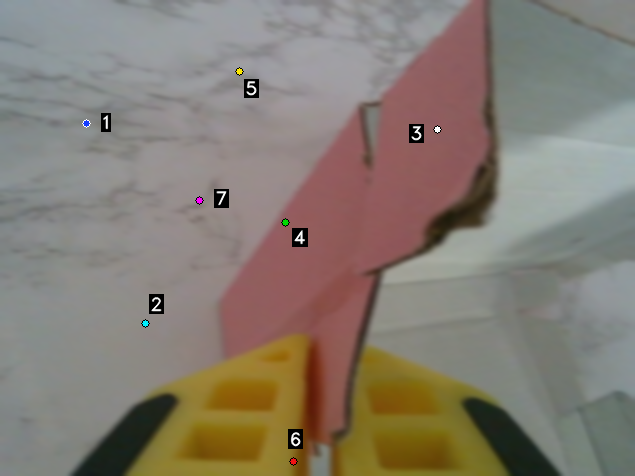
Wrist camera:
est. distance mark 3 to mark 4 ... 0.066 m
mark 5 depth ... 0.247 m
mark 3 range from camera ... 0.059 m
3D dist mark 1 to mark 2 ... 0.103 m
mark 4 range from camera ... 0.118 m
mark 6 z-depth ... 0.051 m
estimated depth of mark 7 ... 0.194 m
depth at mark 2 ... 0.158 m
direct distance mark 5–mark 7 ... 0.102 m
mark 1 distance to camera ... 0.186 m
